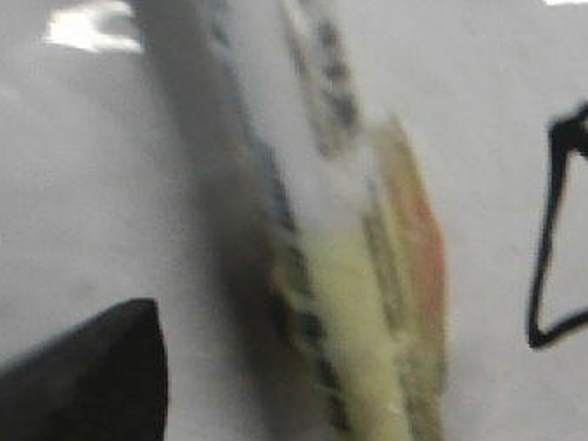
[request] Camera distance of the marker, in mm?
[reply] About 100 mm.
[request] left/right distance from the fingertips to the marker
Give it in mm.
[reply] Left by 6 mm.
